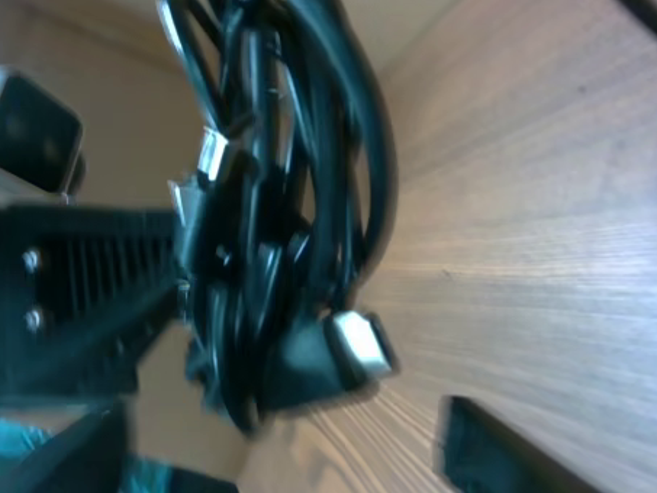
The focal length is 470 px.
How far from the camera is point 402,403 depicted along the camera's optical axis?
449 millimetres

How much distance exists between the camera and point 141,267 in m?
0.145

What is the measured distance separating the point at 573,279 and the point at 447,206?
0.625 feet

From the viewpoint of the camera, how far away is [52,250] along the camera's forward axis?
0.147 meters

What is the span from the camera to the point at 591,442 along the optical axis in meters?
0.269

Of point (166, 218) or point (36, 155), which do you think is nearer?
point (166, 218)

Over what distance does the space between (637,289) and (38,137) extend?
0.315 meters

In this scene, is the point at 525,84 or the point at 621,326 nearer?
the point at 621,326

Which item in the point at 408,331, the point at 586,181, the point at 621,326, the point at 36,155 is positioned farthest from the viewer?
the point at 408,331

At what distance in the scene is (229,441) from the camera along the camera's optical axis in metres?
0.832

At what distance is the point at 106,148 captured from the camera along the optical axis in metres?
0.814

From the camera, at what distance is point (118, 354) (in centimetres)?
14.8

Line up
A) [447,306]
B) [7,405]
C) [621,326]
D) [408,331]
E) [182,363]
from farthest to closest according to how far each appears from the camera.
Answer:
[182,363]
[408,331]
[447,306]
[621,326]
[7,405]

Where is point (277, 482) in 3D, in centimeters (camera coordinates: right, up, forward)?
(-7.4, -33.8, 66.8)

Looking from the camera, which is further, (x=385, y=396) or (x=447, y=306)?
(x=385, y=396)

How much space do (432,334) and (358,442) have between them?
6.01 inches

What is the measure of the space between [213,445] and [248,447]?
0.063 meters

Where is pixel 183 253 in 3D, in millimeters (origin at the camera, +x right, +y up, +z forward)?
(-40, -2, 127)

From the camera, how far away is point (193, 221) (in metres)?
0.123

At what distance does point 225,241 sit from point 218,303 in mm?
18

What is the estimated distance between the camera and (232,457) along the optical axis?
833 mm

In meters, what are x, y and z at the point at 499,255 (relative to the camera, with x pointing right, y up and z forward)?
(0.138, -0.008, 0.392)

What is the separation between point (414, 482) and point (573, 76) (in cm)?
35.2
